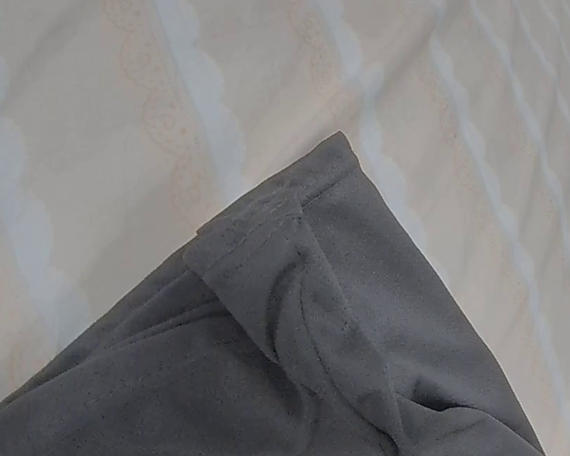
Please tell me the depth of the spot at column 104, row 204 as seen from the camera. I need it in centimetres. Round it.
13

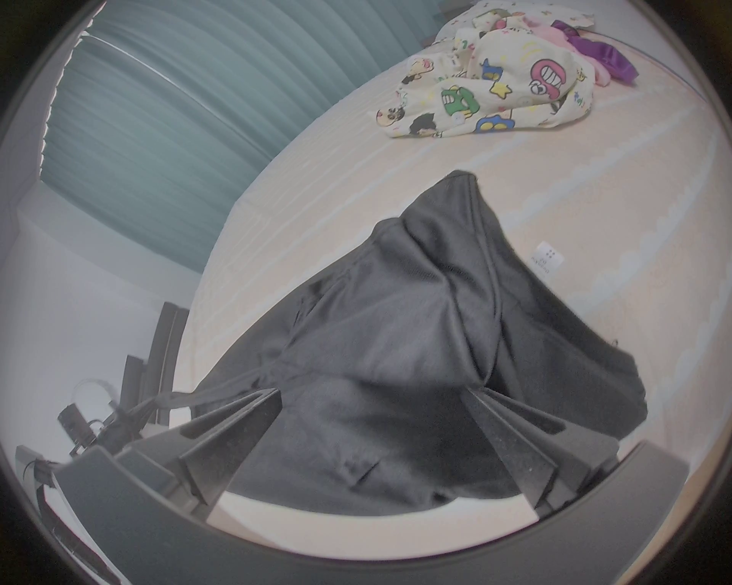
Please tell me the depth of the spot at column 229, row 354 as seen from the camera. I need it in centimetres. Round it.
25

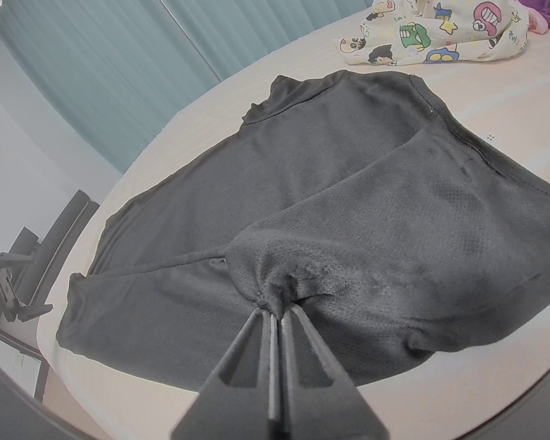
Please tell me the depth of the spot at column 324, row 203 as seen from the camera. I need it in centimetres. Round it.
12

